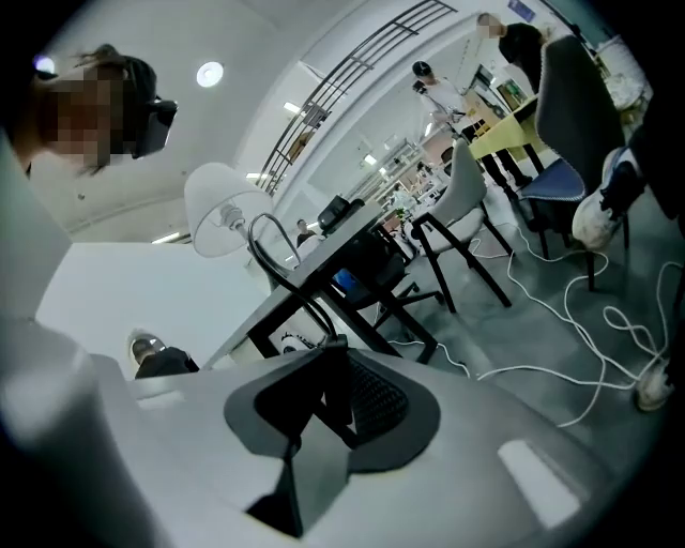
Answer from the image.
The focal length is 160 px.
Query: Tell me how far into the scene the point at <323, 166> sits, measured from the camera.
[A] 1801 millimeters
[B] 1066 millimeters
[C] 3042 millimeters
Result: [C] 3042 millimeters
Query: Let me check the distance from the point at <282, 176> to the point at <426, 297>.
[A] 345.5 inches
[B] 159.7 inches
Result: [B] 159.7 inches
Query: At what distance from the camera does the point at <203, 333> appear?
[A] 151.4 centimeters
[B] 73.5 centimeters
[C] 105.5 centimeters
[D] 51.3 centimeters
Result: [A] 151.4 centimeters
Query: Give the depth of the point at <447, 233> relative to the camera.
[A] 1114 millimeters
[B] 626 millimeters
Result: [B] 626 millimeters
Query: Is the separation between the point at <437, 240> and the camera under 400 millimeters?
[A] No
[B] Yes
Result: [A] No
